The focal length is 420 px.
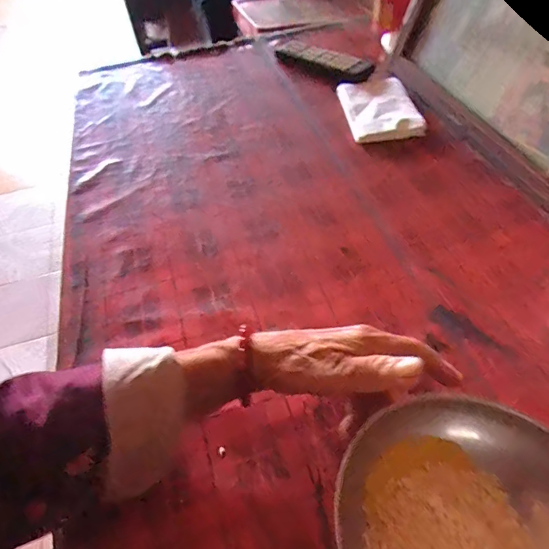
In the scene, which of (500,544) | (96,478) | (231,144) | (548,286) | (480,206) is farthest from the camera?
(231,144)

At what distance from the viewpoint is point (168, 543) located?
11.06 inches

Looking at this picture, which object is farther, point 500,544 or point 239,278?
point 239,278

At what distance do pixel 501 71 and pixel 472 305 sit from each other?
31.6 centimetres

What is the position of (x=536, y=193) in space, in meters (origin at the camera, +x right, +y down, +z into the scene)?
(0.288, -0.089, 0.459)

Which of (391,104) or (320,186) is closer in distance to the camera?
(320,186)

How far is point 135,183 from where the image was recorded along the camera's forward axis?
532 mm

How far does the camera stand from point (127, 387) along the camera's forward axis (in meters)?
0.27

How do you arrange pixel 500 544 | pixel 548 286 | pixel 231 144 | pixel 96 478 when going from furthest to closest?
1. pixel 231 144
2. pixel 548 286
3. pixel 96 478
4. pixel 500 544

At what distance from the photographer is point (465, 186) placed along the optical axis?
49.1 centimetres

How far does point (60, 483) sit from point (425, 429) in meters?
0.24

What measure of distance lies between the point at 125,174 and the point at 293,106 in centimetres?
27.3

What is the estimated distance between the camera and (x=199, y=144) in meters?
0.57

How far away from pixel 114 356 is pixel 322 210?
11.25 inches

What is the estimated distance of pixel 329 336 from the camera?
28.2 cm

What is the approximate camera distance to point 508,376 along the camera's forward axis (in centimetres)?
34.4

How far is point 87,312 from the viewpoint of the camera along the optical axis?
0.40 meters

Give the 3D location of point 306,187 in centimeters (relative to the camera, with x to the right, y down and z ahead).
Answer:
(3.8, -10.5, 50.3)

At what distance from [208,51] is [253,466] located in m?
0.75

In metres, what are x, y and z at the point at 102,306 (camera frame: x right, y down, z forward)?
(-0.167, 0.031, 0.406)

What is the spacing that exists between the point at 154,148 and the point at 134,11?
1887 millimetres

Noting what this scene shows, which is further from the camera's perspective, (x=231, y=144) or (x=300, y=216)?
(x=231, y=144)

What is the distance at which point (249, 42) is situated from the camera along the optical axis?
2.616 ft
